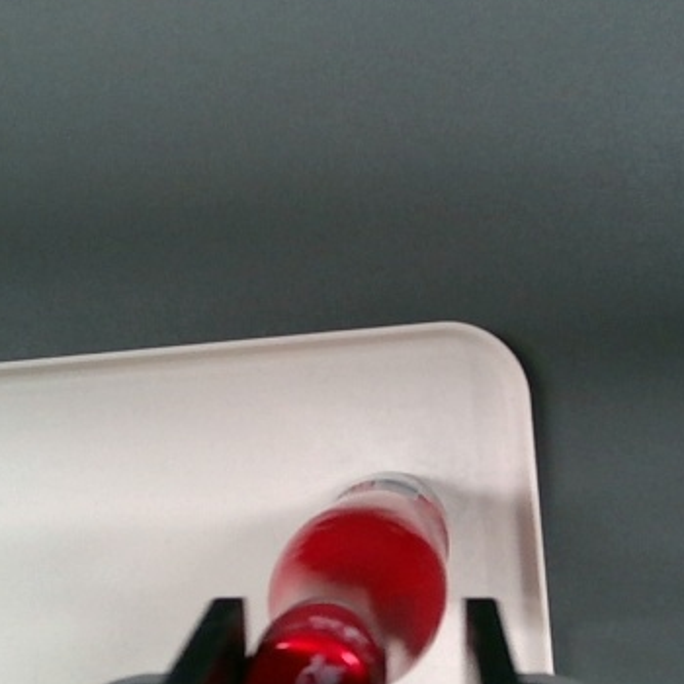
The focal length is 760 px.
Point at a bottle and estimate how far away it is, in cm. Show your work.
Pixel: (358, 583)
Endpoints: (278, 565), (411, 665)
Span in pixels = sqrt((411 - 278)^2 + (665 - 565)^2) = 166 px
Actual span ≈ 4.3 cm
Distance from the camera = focal length * actual span / span in pixels = 760 * 4.3 / 166 = 19.7 cm
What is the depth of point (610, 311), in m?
0.324
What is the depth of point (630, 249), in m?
0.324
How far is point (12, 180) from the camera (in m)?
0.345
